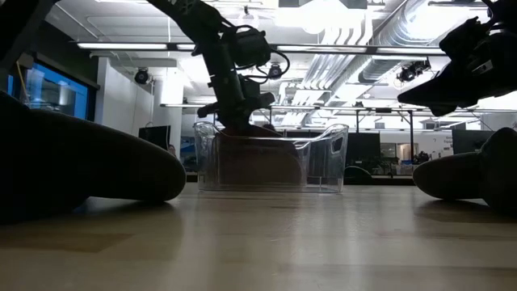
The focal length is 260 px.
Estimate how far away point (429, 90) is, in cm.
38.2
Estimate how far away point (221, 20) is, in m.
0.50
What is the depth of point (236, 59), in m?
0.55
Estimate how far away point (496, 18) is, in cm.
34.6
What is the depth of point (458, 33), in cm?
37.1
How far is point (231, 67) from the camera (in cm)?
52.0
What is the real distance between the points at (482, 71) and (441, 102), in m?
0.06
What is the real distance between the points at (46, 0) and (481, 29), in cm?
64.8
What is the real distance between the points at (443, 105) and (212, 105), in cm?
42.7
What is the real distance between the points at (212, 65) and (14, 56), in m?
0.31
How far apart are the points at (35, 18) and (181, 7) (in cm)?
23.0
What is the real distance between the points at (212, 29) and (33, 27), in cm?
28.9
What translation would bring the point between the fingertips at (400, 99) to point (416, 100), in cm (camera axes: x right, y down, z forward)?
1.6, 0.5, -1.4
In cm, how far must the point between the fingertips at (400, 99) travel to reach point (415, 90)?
2.3
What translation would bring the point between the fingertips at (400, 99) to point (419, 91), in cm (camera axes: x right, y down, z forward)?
2.0, -0.8, -1.5
